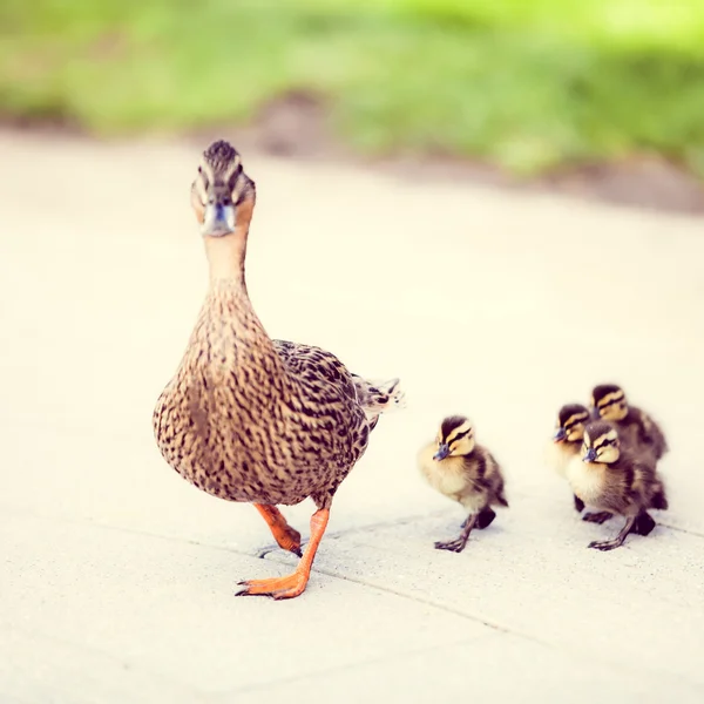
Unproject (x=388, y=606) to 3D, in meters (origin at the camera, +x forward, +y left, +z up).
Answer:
(8.75, -0.11, -0.79)

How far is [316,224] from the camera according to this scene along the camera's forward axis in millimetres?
19891

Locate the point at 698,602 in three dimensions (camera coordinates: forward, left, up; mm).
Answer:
(8875, -1092, -789)

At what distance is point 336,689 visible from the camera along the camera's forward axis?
7.59 meters

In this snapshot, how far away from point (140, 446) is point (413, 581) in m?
3.03

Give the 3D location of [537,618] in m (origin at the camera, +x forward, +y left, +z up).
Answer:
(8.55, -0.56, -0.81)

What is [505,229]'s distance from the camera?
64.2ft

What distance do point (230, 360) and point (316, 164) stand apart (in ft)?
48.3

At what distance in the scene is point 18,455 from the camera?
1159 cm

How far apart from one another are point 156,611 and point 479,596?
1.05 m

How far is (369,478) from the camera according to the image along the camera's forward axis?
11484 mm

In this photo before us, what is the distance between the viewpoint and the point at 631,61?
84.6ft

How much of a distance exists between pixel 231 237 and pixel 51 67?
64.0 feet

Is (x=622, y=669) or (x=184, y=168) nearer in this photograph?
(x=622, y=669)

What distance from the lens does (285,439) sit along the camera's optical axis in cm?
849

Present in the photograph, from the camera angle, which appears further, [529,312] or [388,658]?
[529,312]

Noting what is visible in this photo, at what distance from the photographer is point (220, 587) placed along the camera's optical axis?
9070mm

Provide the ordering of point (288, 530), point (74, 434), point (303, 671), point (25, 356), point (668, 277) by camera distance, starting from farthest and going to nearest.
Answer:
point (668, 277)
point (25, 356)
point (74, 434)
point (288, 530)
point (303, 671)

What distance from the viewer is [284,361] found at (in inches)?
347

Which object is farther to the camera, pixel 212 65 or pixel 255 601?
pixel 212 65

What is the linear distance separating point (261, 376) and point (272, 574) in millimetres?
1190

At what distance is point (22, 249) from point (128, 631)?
1048 centimetres

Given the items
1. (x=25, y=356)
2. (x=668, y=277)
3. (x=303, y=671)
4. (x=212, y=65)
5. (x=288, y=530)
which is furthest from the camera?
(x=212, y=65)
